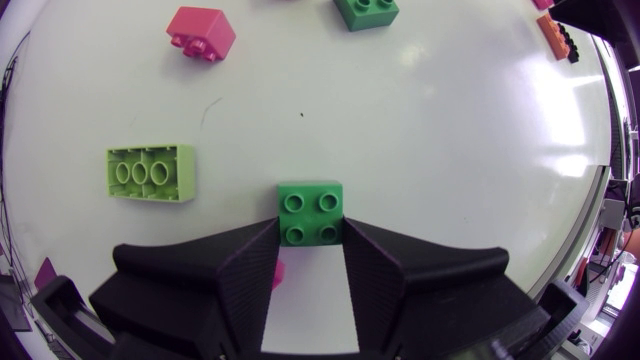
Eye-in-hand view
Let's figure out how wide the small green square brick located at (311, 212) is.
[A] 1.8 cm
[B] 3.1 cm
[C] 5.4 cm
B
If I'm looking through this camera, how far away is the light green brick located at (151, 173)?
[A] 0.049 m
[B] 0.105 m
B
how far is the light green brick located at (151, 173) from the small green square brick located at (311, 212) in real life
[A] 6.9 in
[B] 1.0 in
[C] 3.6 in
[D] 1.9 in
C
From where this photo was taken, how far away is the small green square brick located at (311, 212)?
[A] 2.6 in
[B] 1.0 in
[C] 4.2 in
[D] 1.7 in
C
